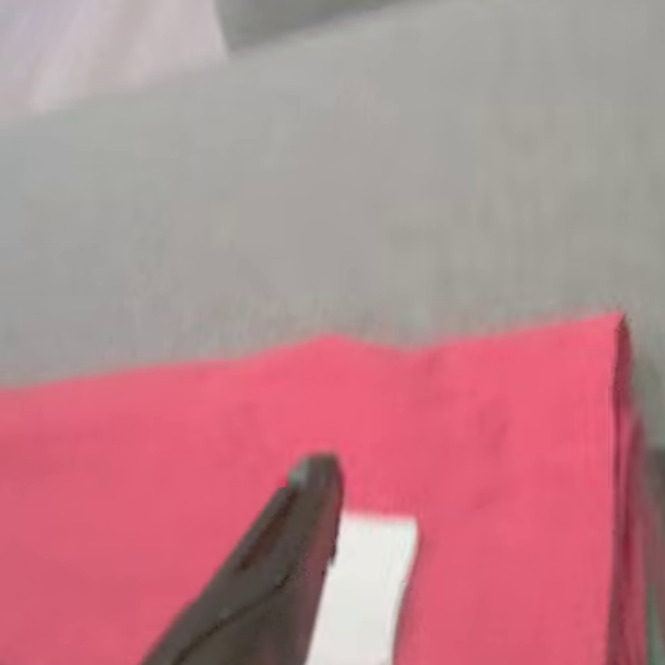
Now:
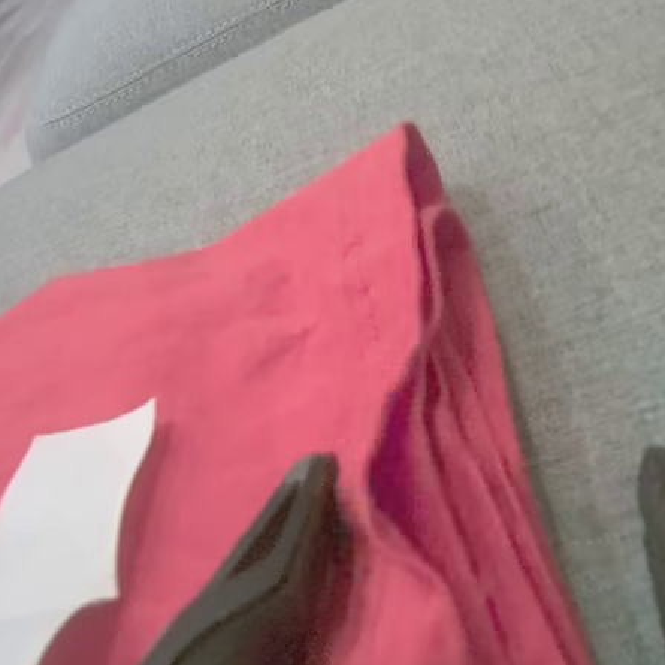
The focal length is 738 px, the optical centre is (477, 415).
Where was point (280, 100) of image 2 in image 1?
[500, 149]
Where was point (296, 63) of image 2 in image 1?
[517, 96]
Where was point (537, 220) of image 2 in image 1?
out of view
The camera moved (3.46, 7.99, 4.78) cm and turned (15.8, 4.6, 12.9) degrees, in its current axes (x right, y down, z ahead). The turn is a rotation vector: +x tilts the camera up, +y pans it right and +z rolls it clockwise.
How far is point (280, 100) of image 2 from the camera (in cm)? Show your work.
Match in image 1: (500, 149)
Lens distortion: small
Without the rotation = (500, 149) rotated by (-15.8, -4.6, -12.9) degrees = (407, 369)
Disparity in y = 369 − 100 = 269 px
Pixels from centre = 369 − 415 = -46 px
Depth = (focal length × move down − pixels from centre × move ahead) ÷ disparity = (738 × 7.99 − (-46) × 4.78) ÷ 269 = (5896.62 − (-219.88)) ÷ 269 = 6116.5 ÷ 269 = 22.7 cm
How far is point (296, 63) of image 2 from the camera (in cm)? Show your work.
Match in image 1: (517, 96)
Lens distortion: small
Without the rotation = (517, 96) rotated by (-15.8, -4.6, -12.9) degrees = (412, 321)
Disparity in y = 321 − 63 = 258 px
Pixels from centre = 321 − 415 = -94 px
Depth = (focal length × move down − pixels from centre × move ahead) ÷ disparity = (738 × 7.99 − (-94) × 4.78) ÷ 258 = (5896.62 − (-449.32)) ÷ 258 = 6345.94 ÷ 258 = 24.6 cm
